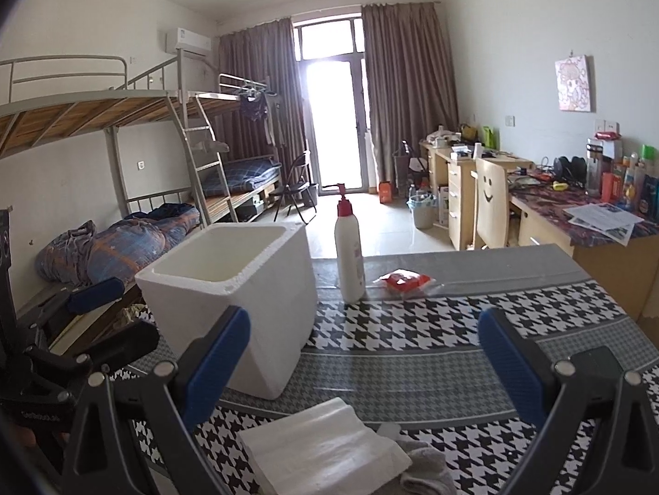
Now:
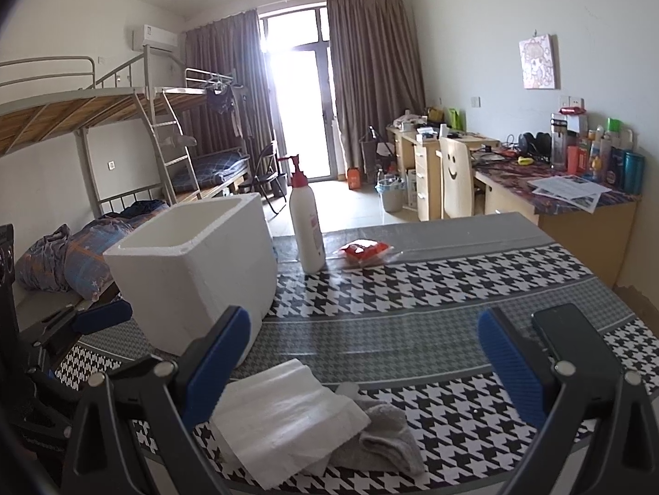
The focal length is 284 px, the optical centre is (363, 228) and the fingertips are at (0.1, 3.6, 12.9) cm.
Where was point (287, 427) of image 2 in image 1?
[331, 469]
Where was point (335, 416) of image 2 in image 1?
[378, 458]
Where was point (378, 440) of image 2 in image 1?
[418, 482]
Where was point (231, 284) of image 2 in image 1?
[274, 320]
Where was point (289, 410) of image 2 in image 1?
[332, 451]
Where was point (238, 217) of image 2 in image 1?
[283, 251]
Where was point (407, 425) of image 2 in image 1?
[446, 466]
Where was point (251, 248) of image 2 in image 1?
[294, 281]
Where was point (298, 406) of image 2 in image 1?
[341, 447]
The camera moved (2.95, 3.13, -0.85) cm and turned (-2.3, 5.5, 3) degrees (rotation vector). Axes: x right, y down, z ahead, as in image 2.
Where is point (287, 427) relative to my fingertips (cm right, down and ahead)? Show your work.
Same point in image 1: (331, 469)
Lens distortion: too large to triangulate
Depth by eye: about 18.3 cm
Right of the camera: about -6.2 cm
Down from the camera: about 16.3 cm
From the fingertips = (right, down, depth) - fingertips = (-6.2, 16.3, 18.3) - (0.1, 3.6, 12.9) = (-6.3, 12.7, 5.4) cm
Would the fingertips close on that exact spot? no
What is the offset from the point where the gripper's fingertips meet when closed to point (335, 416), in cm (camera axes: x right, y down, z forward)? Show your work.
Same point in image 1: (378, 458)
Lens distortion: too large to triangulate
Depth by eye: about 19.8 cm
Right of the camera: about -2.4 cm
Down from the camera: about 15.7 cm
From the fingertips = (right, down, depth) - fingertips = (-2.4, 15.7, 19.8) - (0.1, 3.6, 12.9) = (-2.5, 12.1, 6.9) cm
Would the fingertips close on that exact spot? no
